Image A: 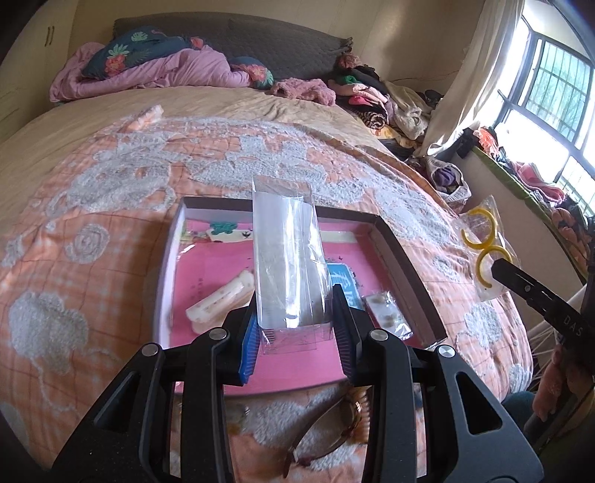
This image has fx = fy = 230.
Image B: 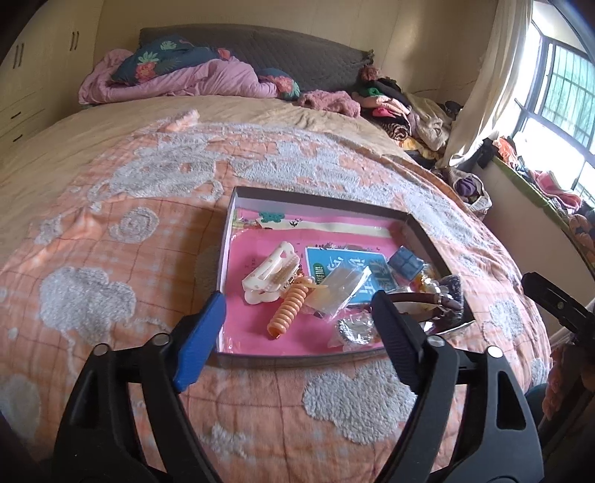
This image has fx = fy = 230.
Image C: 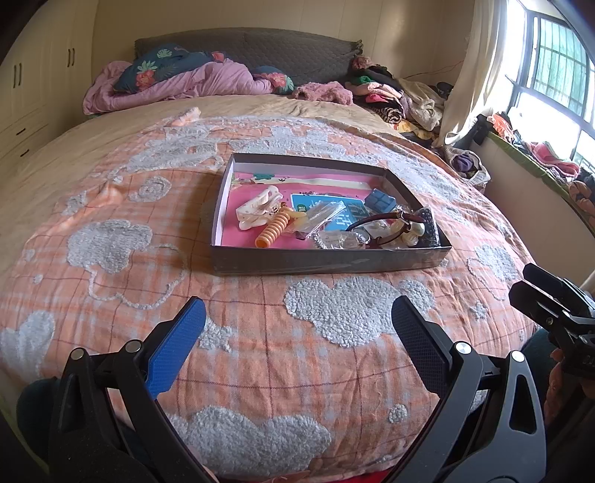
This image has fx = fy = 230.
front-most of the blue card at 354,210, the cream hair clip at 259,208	the cream hair clip
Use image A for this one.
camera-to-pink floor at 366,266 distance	0.32 m
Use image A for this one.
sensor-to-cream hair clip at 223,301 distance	0.19 m
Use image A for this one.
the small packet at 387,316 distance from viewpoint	0.25 m
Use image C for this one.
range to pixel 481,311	0.22 m
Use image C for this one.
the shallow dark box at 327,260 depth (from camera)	0.23 m
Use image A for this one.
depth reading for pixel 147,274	0.21 m
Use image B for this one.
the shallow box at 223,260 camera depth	0.22 m
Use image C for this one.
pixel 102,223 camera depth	0.24 m
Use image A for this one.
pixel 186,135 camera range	0.48 m
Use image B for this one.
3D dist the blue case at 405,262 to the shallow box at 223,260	0.22 m
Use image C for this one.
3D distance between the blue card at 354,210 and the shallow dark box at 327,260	0.14 m
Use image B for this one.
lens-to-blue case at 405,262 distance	0.28 m
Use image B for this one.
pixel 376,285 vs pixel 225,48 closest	pixel 376,285
